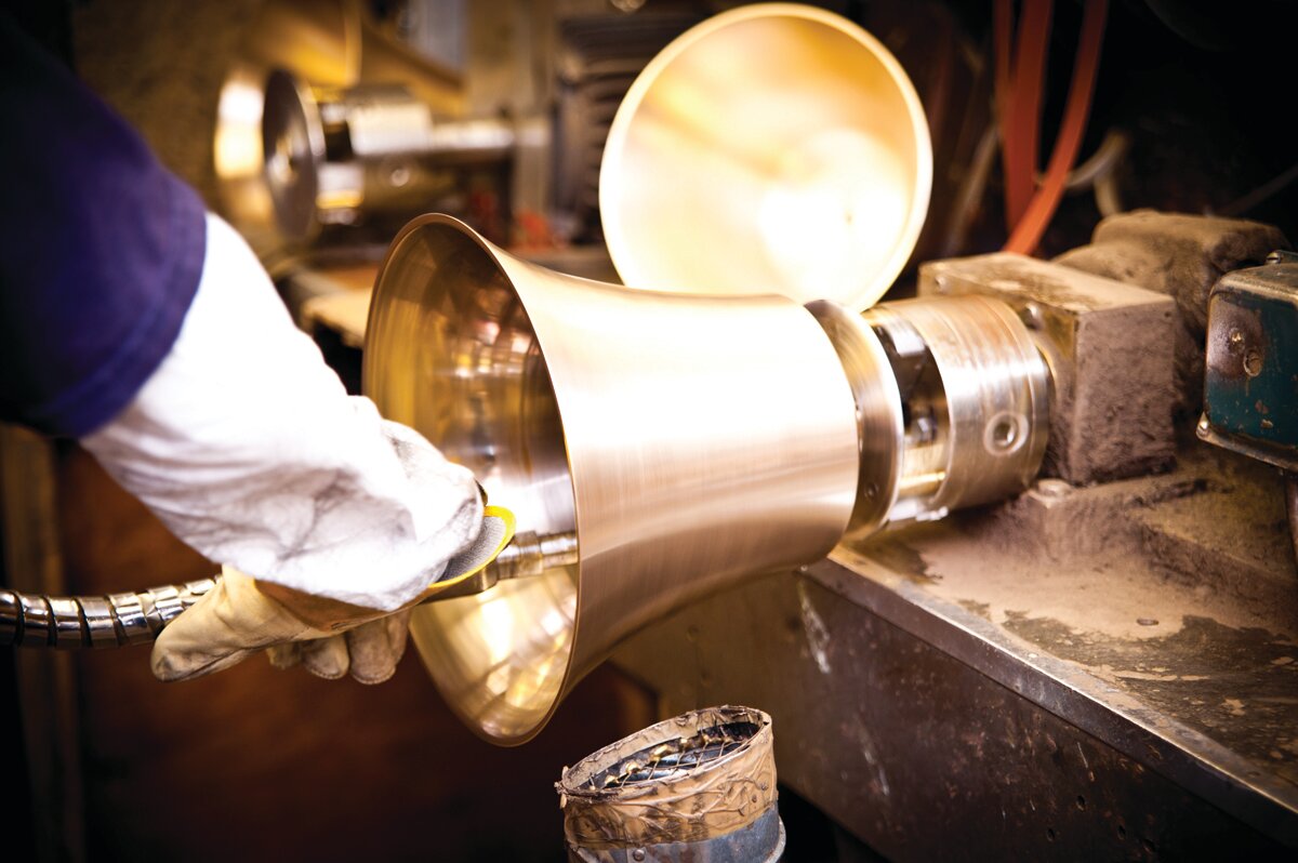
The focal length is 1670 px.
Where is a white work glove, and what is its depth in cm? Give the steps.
Position in the image: (285, 455)
Edge pixels: (171, 350), (424, 584)
Size in the image = √((424 − 171)² + (584 − 350)²) = 345 px
True size ≈ 17.6 cm
Distance from the camera = focal length × true size ÷ size in the image = 1670 × 17.6 ÷ 345 = 85.2 cm
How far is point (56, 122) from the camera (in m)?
0.779
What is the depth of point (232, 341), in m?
0.825
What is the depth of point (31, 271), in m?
0.776
